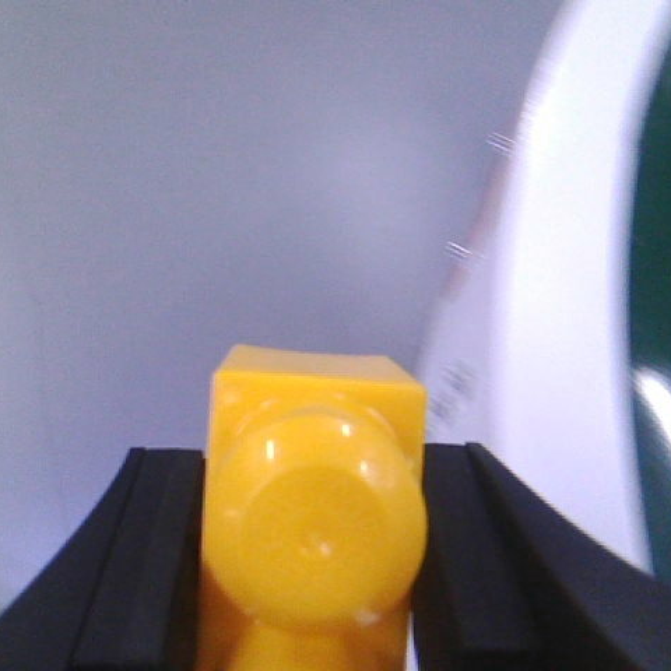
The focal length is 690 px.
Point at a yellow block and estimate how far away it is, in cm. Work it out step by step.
Position in the image: (315, 510)
Edges: (205, 507), (425, 515)
Span in the image = sqrt((425 - 205)^2 + (515 - 507)^2) = 220 px
Real span ≈ 3.2 cm
Distance = focal length * real span / span in the image = 690 * 3.2 / 220 = 10.0 cm
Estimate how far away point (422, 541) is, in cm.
10.1
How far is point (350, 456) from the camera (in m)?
0.098
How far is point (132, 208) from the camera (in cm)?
133.6
